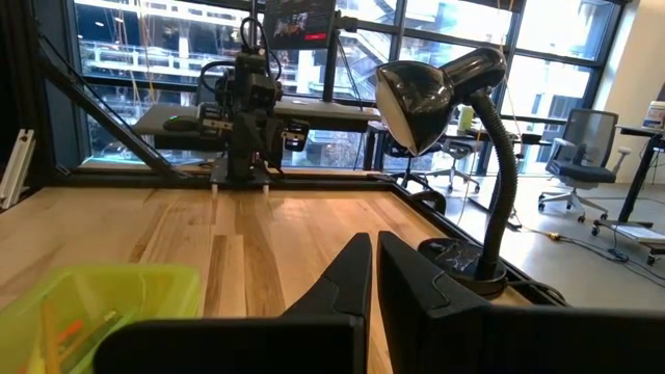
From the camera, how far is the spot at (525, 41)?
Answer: 372.3 centimetres from the camera.
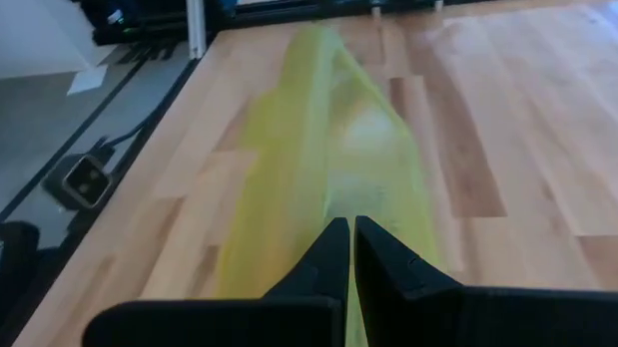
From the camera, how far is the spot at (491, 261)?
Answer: 24.3 centimetres from the camera.
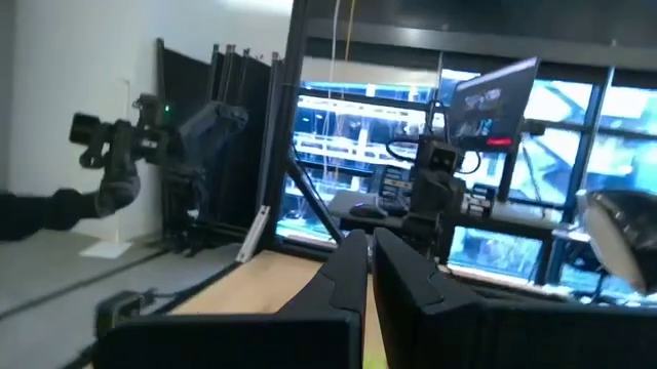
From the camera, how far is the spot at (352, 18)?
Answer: 292.4 centimetres from the camera.
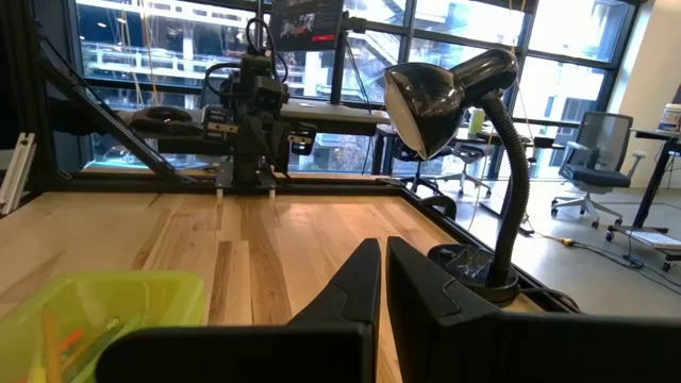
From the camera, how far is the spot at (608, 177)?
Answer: 326.4 centimetres from the camera.
